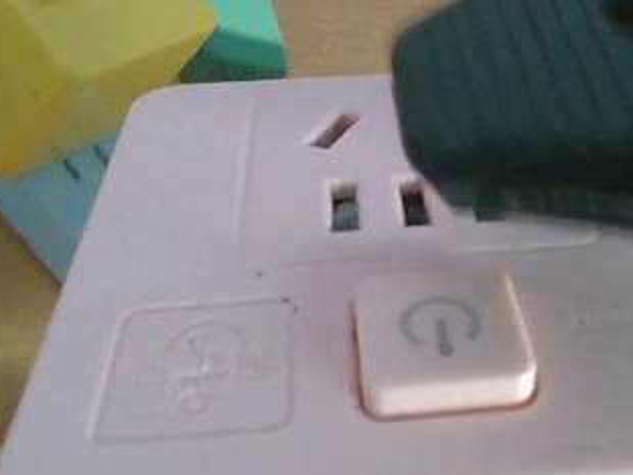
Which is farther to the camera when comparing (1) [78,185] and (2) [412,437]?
(1) [78,185]

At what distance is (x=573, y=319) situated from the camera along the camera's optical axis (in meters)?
0.061

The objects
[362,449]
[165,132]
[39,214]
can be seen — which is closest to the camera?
[362,449]

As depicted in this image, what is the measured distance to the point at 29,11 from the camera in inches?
8.24

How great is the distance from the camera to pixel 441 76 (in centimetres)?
5.9

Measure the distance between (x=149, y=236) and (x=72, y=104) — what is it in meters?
0.159

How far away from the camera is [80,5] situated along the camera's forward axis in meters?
0.219

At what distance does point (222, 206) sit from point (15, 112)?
170 mm

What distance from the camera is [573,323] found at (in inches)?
2.38

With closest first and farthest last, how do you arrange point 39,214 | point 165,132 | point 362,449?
1. point 362,449
2. point 165,132
3. point 39,214

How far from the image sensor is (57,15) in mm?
214

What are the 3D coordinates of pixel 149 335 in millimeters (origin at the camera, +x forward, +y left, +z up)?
(65, 13, -8)

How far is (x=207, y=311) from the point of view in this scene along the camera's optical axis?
6.6cm

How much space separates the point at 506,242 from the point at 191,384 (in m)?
0.029

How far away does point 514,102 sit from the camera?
0.056m

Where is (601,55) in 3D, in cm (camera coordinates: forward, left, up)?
(5.5, -2.1, 1.3)

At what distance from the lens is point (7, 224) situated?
277mm

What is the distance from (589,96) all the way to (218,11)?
303mm

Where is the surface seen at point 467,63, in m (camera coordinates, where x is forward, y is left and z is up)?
(0.059, -0.011, 0.013)

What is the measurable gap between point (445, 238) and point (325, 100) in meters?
0.026

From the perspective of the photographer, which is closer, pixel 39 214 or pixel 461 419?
pixel 461 419
